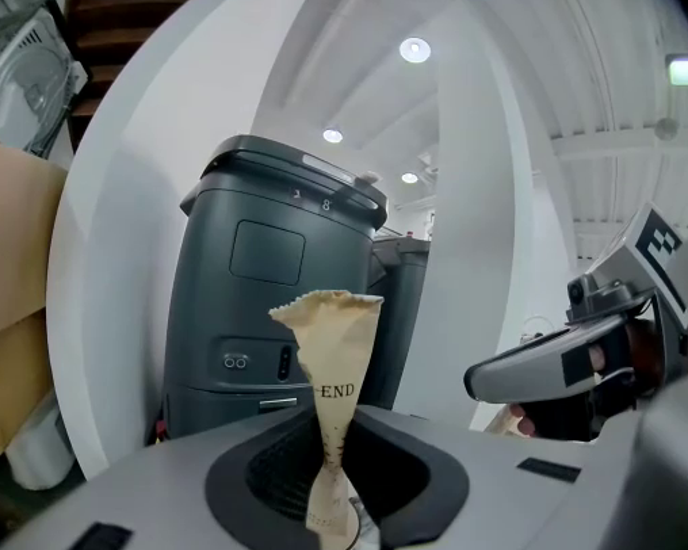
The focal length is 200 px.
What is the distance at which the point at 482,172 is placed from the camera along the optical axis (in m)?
0.479

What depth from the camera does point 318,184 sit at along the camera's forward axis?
47.6cm

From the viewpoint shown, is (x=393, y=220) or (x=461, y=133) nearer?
(x=461, y=133)

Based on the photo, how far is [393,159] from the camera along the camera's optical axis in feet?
19.553

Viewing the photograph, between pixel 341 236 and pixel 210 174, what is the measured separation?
0.355 m

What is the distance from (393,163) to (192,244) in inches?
273.40

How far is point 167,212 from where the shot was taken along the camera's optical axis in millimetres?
527

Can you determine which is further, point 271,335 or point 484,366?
point 271,335

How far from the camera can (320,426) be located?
0.264 feet

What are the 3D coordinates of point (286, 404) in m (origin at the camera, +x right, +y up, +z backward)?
(-0.145, -0.329, -0.445)

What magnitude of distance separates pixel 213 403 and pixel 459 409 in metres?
0.579

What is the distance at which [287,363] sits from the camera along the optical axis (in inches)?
17.86

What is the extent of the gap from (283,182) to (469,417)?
68.9 centimetres

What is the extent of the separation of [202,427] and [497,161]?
99.0 cm

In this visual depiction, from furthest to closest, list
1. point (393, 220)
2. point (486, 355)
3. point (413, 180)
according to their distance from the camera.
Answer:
point (393, 220)
point (413, 180)
point (486, 355)

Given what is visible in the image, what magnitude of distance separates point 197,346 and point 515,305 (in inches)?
28.17

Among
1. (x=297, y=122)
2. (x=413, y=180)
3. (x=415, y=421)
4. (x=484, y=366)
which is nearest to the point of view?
(x=415, y=421)

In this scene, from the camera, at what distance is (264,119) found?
4523 mm

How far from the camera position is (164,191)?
0.470 metres

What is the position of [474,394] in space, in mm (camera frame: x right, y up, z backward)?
(86, -74, -106)

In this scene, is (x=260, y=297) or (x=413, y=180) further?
(x=413, y=180)

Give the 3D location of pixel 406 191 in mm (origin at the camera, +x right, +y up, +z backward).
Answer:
(2128, 2839, -6717)

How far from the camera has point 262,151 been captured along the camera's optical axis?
373mm
